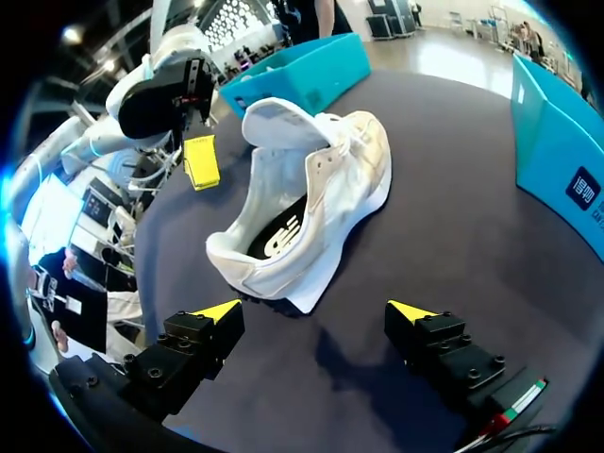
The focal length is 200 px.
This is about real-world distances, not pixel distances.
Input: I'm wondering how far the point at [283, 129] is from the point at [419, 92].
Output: 0.371 m
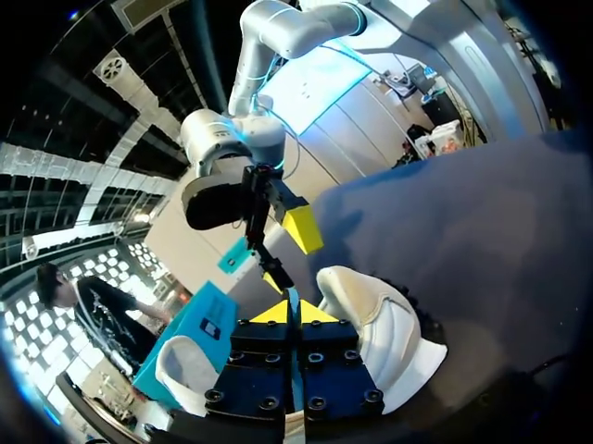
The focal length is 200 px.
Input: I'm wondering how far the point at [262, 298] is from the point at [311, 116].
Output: 1.728 m
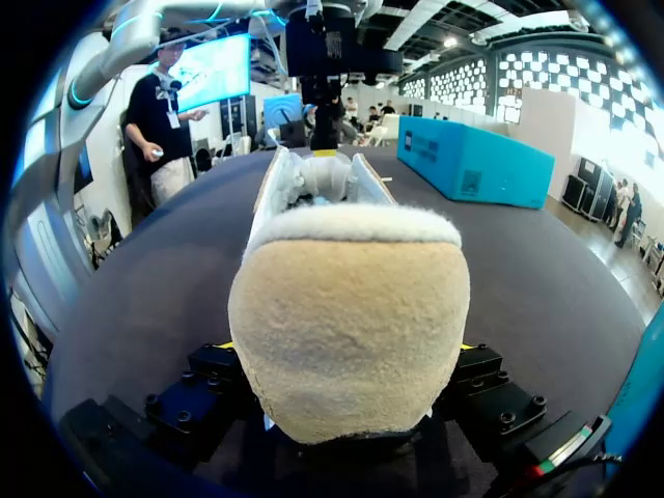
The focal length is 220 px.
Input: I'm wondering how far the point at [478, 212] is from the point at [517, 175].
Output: 0.146 m
